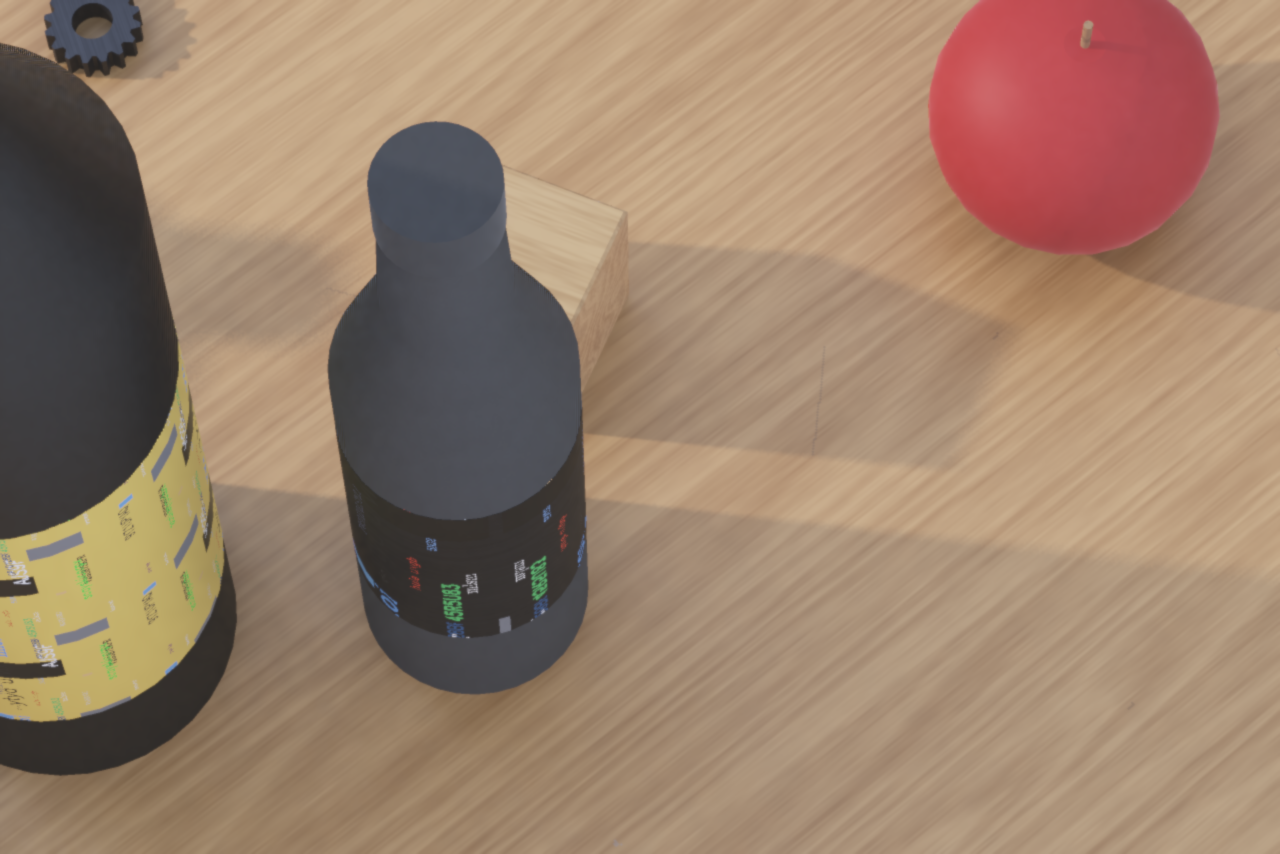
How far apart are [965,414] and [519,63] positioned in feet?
0.537

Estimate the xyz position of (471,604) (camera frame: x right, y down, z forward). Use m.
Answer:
(-0.042, 0.044, 1.095)

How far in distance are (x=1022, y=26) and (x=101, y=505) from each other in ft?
0.973

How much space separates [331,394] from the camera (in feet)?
3.398

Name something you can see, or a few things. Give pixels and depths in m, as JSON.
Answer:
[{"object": "gear", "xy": [96, 48], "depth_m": 1.224}]

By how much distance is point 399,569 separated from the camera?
108.6 cm

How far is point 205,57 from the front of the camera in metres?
1.233

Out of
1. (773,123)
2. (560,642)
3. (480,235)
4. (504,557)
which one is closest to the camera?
(480,235)

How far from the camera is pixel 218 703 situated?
3.777ft

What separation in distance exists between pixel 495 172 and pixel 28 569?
0.156m

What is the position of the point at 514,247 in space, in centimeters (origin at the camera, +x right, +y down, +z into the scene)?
(-3.3, -4.7, 115.0)

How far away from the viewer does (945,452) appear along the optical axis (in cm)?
118.1

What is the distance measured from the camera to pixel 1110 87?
3.763ft

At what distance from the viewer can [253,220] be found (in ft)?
3.973

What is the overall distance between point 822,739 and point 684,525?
71 millimetres

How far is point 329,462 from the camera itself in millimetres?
1180

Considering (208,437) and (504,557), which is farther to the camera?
(208,437)

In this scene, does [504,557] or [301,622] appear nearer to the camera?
[504,557]
